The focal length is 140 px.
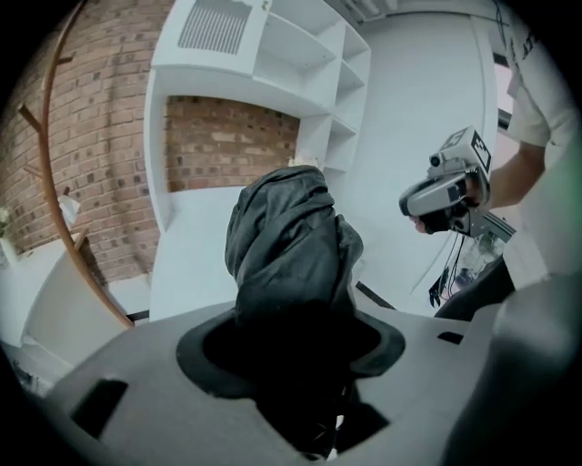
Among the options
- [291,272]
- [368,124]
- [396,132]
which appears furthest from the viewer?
[368,124]

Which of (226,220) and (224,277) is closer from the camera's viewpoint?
(224,277)

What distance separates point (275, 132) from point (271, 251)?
88.1 centimetres

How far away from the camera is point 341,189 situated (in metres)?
0.899

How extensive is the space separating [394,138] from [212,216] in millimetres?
1369

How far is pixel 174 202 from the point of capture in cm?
52.1

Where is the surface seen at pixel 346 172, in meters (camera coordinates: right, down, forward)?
(0.372, -0.383, 0.842)

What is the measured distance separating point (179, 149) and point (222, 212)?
14.72 inches

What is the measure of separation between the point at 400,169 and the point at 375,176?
0.718ft

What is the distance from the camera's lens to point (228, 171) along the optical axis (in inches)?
27.00

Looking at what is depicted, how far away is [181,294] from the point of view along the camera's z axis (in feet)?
0.718

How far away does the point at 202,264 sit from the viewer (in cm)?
30.1

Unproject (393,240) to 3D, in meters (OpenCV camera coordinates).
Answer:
(0.896, 0.091, 1.035)

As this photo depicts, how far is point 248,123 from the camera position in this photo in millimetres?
612

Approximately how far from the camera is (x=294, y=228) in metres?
0.085

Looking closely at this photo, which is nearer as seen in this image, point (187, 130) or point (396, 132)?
point (187, 130)

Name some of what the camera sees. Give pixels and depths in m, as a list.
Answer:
- brick wall (224,136): 0.580 m
- umbrella (285,241): 0.084 m

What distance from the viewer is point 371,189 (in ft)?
3.576
